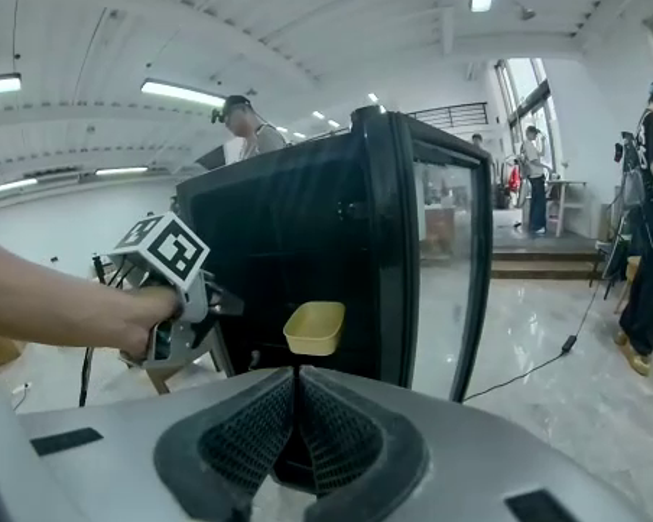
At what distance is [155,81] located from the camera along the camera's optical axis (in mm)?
1430

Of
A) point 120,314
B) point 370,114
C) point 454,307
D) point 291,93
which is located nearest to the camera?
point 120,314

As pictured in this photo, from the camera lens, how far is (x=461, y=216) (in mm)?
388

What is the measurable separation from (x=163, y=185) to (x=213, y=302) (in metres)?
5.92

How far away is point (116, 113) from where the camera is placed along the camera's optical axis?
1.84 m

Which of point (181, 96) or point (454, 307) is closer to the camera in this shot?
point (454, 307)

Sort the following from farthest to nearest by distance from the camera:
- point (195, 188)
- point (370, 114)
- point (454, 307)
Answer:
point (454, 307) → point (195, 188) → point (370, 114)

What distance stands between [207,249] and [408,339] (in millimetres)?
268

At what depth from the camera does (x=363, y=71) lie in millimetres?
2605

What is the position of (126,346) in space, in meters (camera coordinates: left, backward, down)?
(0.200, -0.159, 0.089)

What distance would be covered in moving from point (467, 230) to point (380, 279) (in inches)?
11.27

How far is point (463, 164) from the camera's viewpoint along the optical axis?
34.4 cm

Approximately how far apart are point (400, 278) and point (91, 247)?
610.5 cm

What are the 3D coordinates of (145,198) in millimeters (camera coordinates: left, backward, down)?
(4283, -4059, -1521)

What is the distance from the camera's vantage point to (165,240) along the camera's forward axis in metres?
0.18

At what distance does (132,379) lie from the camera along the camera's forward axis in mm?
1132

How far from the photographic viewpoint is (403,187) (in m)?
0.22

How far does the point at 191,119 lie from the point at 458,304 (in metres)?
4.36

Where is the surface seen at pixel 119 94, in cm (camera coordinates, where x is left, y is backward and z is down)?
(251.9, -160.0, -214.5)

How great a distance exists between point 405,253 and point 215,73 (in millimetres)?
3246

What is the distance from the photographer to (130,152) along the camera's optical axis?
316.1cm

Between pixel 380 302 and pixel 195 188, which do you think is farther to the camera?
pixel 195 188
